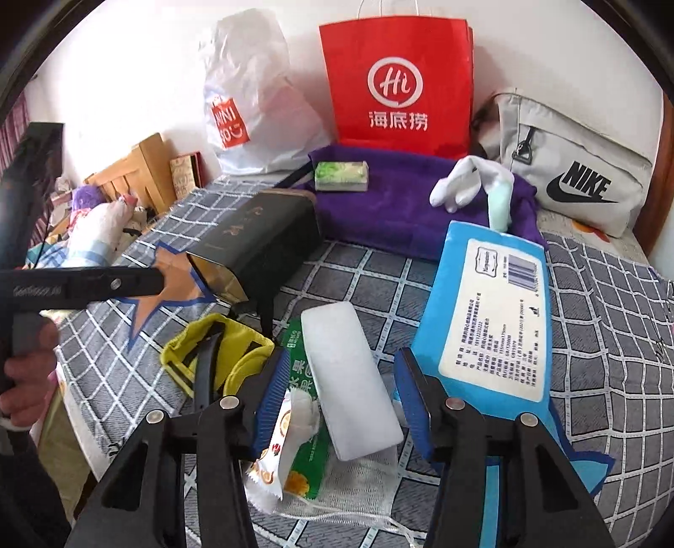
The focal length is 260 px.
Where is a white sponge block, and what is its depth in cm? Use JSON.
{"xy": [359, 413], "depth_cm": 10.3}
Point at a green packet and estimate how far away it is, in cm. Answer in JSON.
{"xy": [307, 468], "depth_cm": 13.1}
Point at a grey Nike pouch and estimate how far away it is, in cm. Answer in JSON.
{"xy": [516, 128], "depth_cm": 27.2}
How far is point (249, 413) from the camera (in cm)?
7.0
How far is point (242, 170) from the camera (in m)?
0.45
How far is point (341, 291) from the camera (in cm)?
23.6
